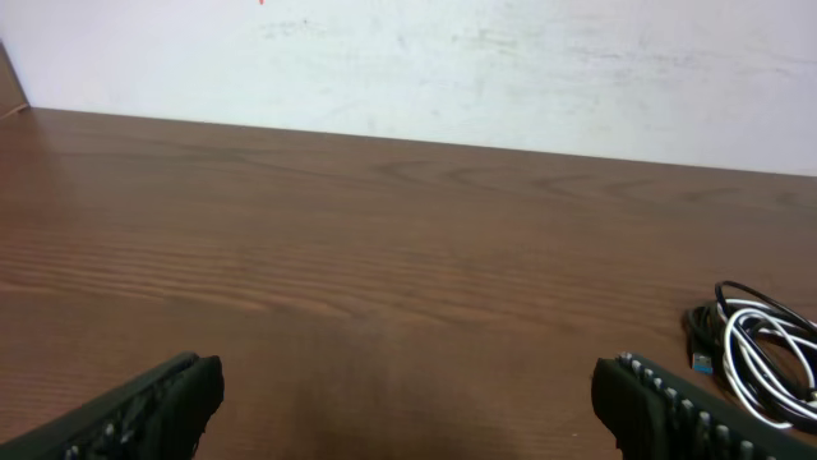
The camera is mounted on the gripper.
Prompt: Relative to my fingertips, how far to the side is the small plug at 697,359?
Response: Around 21.0 cm right.

Prompt: Does the TCP fall short of the small plug at 697,359 after 30 cm along its heading?
Response: No.

